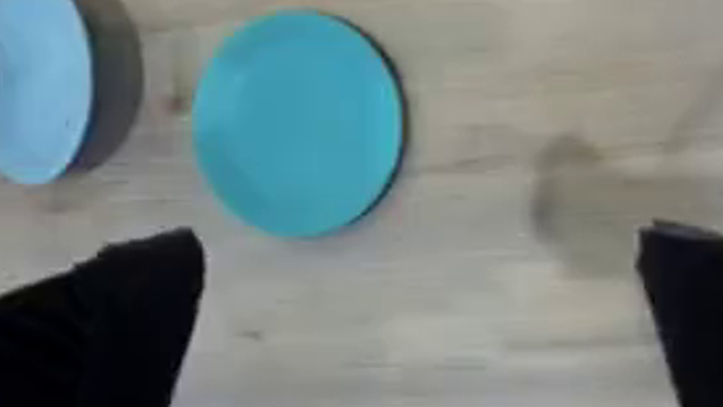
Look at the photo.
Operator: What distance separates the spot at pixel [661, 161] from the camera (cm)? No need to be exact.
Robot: approximately 44 cm
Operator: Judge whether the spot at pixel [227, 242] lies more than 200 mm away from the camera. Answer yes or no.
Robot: yes
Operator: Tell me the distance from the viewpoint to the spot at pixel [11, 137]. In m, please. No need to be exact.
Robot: approximately 0.55 m
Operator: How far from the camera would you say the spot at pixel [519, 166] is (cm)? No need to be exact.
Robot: approximately 46 cm
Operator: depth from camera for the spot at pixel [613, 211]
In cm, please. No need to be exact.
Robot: approximately 45 cm
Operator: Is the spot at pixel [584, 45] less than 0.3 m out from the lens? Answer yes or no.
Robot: no
